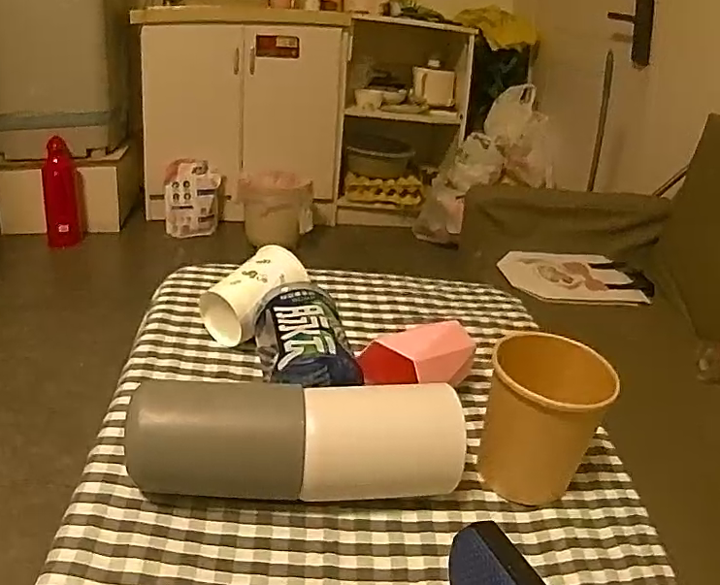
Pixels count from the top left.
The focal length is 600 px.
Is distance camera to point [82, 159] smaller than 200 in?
Yes.
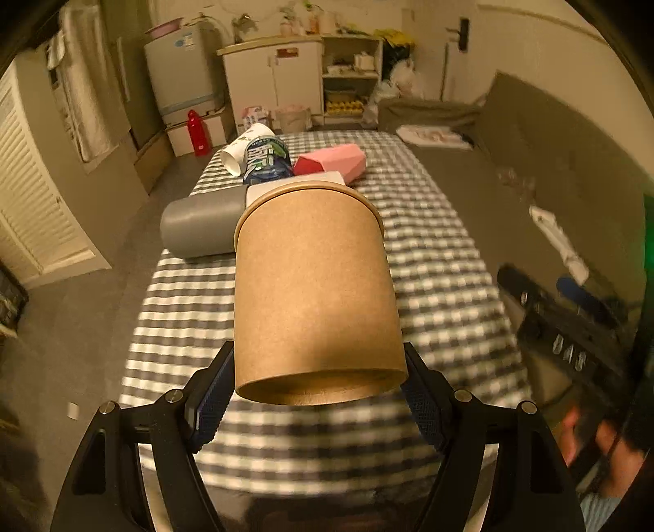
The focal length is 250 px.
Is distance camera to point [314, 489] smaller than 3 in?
No.
